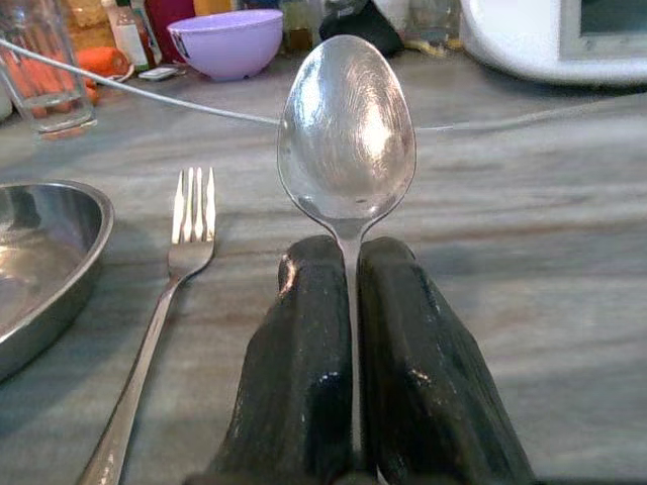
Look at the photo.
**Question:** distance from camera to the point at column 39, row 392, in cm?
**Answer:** 14.4 centimeters

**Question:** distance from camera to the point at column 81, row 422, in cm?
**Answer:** 13.3 centimeters

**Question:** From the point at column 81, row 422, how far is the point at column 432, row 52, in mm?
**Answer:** 521 millimeters

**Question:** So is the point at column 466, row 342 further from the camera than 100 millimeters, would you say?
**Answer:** no

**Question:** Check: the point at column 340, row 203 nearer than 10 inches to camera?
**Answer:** yes

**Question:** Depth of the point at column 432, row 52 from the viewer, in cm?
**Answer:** 50.8 centimeters

